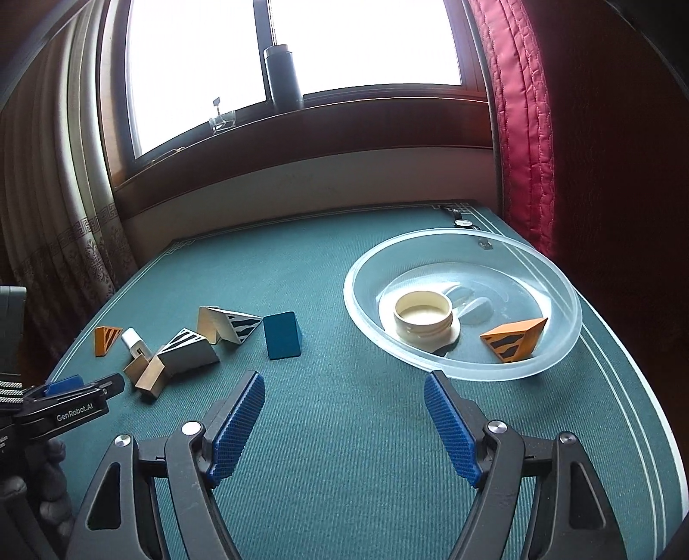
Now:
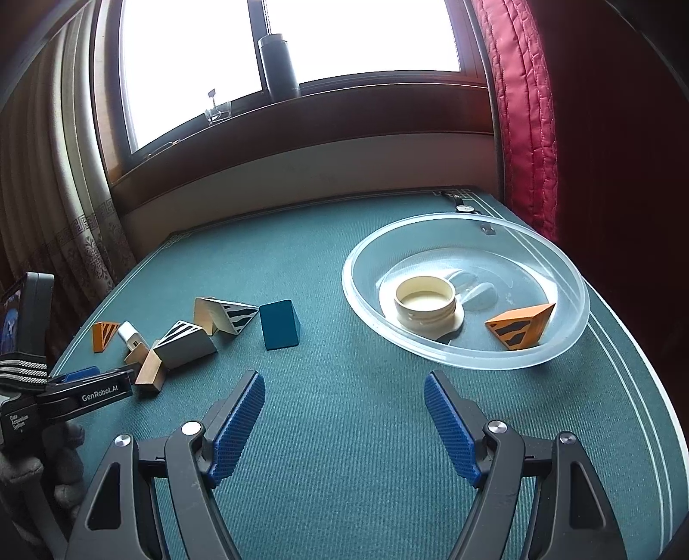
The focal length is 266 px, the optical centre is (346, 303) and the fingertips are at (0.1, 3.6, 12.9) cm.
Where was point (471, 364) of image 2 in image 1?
[466, 376]
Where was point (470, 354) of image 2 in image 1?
[465, 366]
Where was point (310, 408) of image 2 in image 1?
[312, 416]
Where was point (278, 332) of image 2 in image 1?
[281, 343]
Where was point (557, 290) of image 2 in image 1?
[551, 304]
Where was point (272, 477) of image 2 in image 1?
[275, 481]
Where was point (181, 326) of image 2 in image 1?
[185, 334]
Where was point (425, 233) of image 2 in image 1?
[424, 247]
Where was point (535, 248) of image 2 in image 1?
[531, 263]
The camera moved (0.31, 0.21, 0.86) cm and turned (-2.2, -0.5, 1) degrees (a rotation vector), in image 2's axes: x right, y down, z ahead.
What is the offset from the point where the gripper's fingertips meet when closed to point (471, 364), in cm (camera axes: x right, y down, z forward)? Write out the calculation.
Match in image 1: (466, 376)
Lens distortion: too large to triangulate
Depth by eye ~ 13.3 cm
Right of the camera ~ 6.9 cm
Down from the camera ~ 3.4 cm
Offset = (right, down, depth) - fingertips = (6.9, 3.4, 13.3) - (0.1, 3.6, 12.9) = (6.8, -0.2, 0.4) cm
Would the fingertips close on that exact spot? no
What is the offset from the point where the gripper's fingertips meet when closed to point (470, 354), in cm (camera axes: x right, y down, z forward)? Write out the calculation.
Match in image 1: (465, 366)
Lens distortion: small
With the camera's turn undone = (465, 366) rotated by (2.2, 0.5, -1) degrees = (468, 353)
Shift in x = 468 - 470 = -2 px, too small to triangulate
Depth by eye ~ 13.4 cm
Right of the camera ~ 6.8 cm
Down from the camera ~ 2.8 cm
Offset = (right, down, depth) - fingertips = (6.8, 2.8, 13.4) - (0.1, 3.6, 12.9) = (6.7, -0.8, 0.5) cm
Would the fingertips close on that exact spot? no
